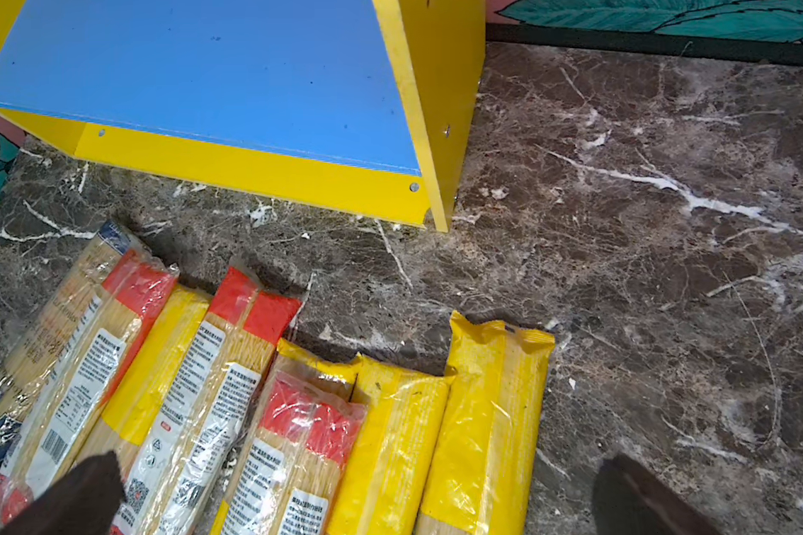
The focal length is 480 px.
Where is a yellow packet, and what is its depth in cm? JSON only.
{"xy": [470, 525], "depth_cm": 37.9}
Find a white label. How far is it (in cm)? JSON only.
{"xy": [98, 366], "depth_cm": 48.2}
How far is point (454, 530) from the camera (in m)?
0.382
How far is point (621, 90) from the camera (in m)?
0.491
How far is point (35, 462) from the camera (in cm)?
47.8
